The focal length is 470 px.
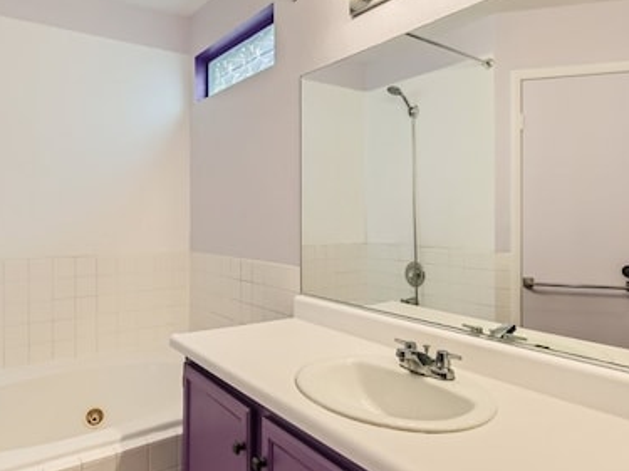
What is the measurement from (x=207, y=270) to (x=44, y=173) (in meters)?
1.04

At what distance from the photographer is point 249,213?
7.93 ft

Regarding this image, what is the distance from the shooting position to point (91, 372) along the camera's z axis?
2.49 m

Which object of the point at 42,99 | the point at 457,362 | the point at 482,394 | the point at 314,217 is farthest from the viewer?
the point at 42,99

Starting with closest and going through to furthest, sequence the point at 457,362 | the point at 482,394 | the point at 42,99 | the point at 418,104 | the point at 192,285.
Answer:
1. the point at 482,394
2. the point at 457,362
3. the point at 418,104
4. the point at 42,99
5. the point at 192,285

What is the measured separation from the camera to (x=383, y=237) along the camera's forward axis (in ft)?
5.93

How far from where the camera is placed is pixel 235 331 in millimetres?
1748

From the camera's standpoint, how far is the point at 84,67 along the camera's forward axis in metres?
2.55

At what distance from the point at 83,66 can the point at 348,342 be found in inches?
83.9

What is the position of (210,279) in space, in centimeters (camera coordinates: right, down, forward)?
(-62, 25, 276)

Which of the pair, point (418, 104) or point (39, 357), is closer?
point (418, 104)

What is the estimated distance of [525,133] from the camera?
1351 millimetres

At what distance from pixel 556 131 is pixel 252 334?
1159 mm

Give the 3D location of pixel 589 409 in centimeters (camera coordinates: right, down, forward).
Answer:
(60, 38, 109)

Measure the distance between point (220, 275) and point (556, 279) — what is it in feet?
5.88

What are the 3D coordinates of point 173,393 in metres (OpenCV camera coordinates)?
(-0.78, 0.86, 2.61)

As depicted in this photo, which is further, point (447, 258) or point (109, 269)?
point (109, 269)

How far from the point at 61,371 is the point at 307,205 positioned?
1580 millimetres

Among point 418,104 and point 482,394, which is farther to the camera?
point 418,104

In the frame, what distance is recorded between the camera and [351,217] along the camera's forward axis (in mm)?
1928

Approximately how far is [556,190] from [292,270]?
1138 millimetres

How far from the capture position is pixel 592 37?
1184 millimetres

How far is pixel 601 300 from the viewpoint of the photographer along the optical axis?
1.22m
